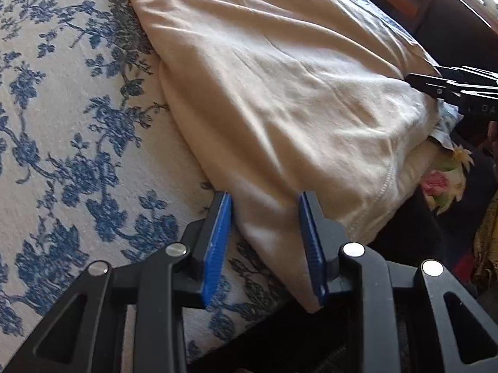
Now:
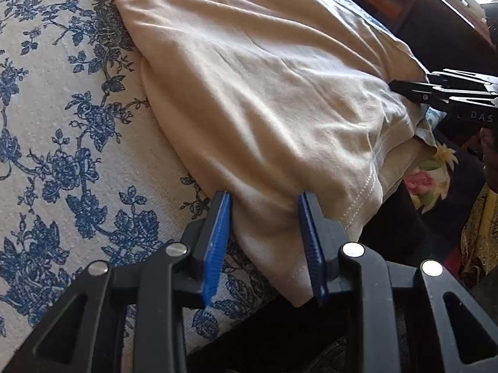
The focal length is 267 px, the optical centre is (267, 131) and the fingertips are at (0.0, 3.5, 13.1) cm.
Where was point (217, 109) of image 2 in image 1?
[236, 115]
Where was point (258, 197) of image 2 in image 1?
[274, 204]
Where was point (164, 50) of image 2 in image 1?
[182, 54]
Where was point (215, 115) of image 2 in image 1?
[234, 121]
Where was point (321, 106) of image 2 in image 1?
[341, 111]
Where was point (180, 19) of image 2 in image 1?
[199, 22]
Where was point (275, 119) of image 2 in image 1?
[294, 124]
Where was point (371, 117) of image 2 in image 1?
[389, 122]
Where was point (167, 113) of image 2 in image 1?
[186, 118]
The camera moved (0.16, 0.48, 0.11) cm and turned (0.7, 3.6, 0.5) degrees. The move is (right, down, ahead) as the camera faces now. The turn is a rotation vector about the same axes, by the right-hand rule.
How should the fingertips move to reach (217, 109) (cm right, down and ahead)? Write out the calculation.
Match in image 1: (236, 115)
Lens distortion: small
Corrected for the turn = (236, 115) rotated by (-0.7, -3.6, -0.5) degrees = (219, 118)
Shift in y = 118 - 109 = 9 px, too small to triangulate
Depth by eye ~ 13.3 cm
Right of the camera = (x - centre x) * depth / focal length = (217 - 267) * 13.3 / 267 = -2.5 cm
Down from the camera = (y - centre y) * depth / focal length = (109 - 131) * 13.3 / 267 = -1.1 cm
Offset = (right, down, depth) - fingertips = (-2.5, -1.1, 13.3) - (0.0, 3.5, 13.1) = (-2.5, -4.6, 0.2) cm
Would closing now pinch that exact spot? no
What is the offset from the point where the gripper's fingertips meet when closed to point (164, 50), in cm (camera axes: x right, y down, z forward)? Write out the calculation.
Match in image 1: (182, 54)
Lens distortion: too large to triangulate
Depth by eye ~ 15.0 cm
Right of the camera ~ -6.3 cm
Down from the camera ~ -5.0 cm
Offset = (right, down, depth) - fingertips = (-6.3, -5.0, 15.0) - (0.0, 3.5, 13.1) = (-6.3, -8.5, 1.9) cm
Would closing now pinch that exact spot? no
